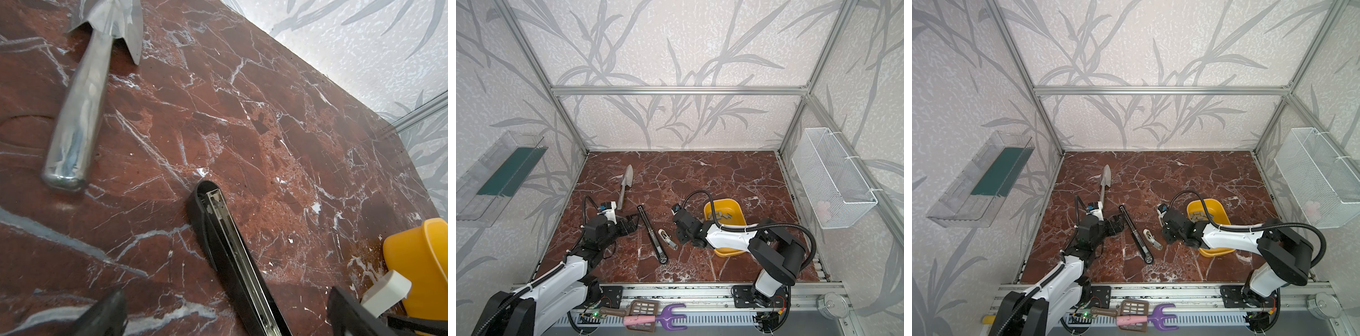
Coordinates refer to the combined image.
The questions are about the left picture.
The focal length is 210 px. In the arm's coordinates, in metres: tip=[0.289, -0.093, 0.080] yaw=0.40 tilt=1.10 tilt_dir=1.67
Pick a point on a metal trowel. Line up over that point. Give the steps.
Metal trowel: pixel (82, 124)
Where the gripper would land: (172, 306)
Offset right in the picture: about -0.085 m
Offset up in the picture: about 0.095 m
Picture right, in the arm's axes = (cos(yaw), sin(yaw)) = (cos(0.40), sin(0.40)) = (0.921, 0.389)
Picture up, in the arm's axes = (-sin(yaw), cos(yaw)) = (-0.389, 0.921)
Move = offset right * picture right + offset up * picture up = -0.085 * (0.921, 0.389) + 0.095 * (-0.389, 0.921) = (-0.115, 0.054) m
New position = tip + move = (0.289, -0.093) + (-0.115, 0.054) = (0.174, -0.039) m
Length of the move = sqrt((-0.115)^2 + 0.054^2) = 0.127 m
Lined up already (within 0.02 m)? 0.127 >= 0.02, so no
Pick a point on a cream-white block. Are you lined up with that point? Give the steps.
Cream-white block: pixel (386, 291)
Where the gripper would land: (172, 306)
Offset right in the picture: about 0.191 m
Offset up in the picture: about 0.013 m
Picture right, in the arm's axes = (cos(yaw), sin(yaw)) = (cos(0.40), sin(0.40)) = (0.921, 0.389)
Picture up, in the arm's axes = (-sin(yaw), cos(yaw)) = (-0.389, 0.921)
Move = offset right * picture right + offset up * picture up = 0.191 * (0.921, 0.389) + 0.013 * (-0.389, 0.921) = (0.171, 0.086) m
New position = tip + move = (0.289, -0.093) + (0.171, 0.086) = (0.460, -0.007) m
Length of the move = sqrt(0.171^2 + 0.086^2) = 0.191 m
Lined up (within 0.02 m)? 0.191 >= 0.02, so no
